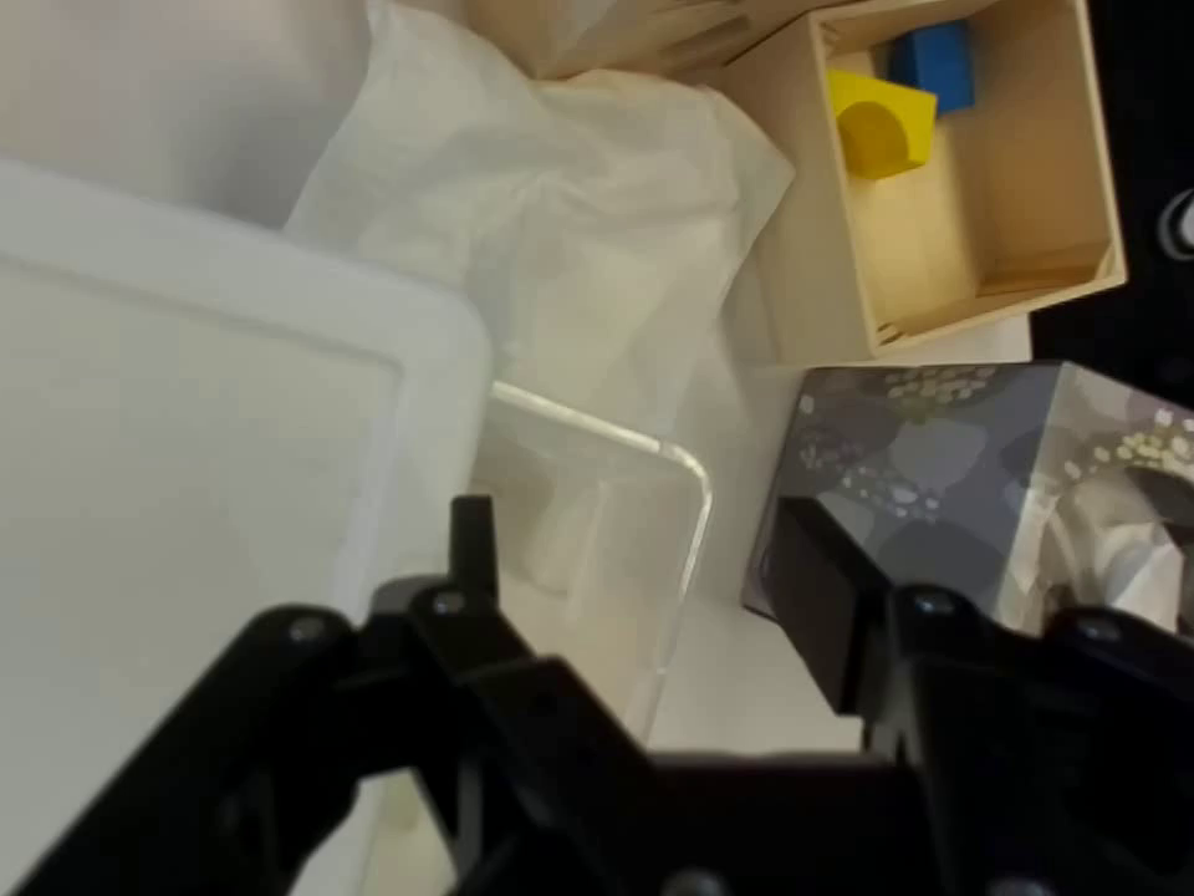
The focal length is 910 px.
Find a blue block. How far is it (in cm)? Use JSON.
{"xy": [930, 54], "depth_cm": 40.1}
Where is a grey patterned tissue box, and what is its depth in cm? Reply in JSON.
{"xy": [1030, 487], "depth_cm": 29.2}
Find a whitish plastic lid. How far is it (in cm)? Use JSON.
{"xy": [67, 424], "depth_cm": 16.9}
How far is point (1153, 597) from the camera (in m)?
0.301
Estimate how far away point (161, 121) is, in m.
0.337
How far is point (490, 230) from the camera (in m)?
0.342
